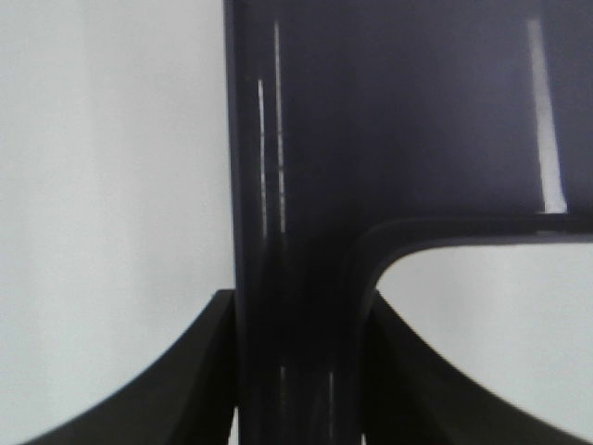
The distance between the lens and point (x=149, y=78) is 0.233 meters.
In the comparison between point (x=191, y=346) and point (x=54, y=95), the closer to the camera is point (x=191, y=346).
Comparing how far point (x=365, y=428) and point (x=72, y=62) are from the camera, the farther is point (x=72, y=62).
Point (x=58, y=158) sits 0.229 meters from the camera.
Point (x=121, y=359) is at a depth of 0.228 meters.
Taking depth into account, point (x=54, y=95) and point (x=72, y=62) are 0.019 meters apart.
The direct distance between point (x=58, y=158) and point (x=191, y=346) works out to 0.179 meters.
